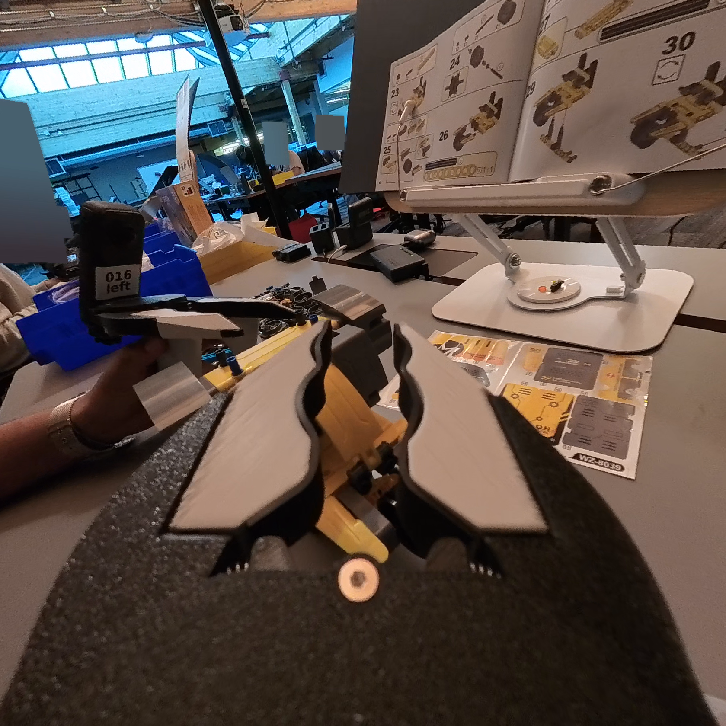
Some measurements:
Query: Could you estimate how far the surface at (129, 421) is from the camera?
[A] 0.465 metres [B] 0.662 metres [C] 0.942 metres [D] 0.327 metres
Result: [D] 0.327 metres
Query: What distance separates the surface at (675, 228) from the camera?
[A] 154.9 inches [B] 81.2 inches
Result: [B] 81.2 inches
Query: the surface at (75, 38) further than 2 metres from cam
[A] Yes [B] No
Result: [A] Yes
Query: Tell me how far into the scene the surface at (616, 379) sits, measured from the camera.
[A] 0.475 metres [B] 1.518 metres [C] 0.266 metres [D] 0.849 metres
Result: [C] 0.266 metres
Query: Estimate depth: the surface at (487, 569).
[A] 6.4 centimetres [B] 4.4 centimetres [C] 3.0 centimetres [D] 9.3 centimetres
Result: [A] 6.4 centimetres
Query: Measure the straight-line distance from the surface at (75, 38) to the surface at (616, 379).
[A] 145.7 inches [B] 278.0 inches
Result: [B] 278.0 inches
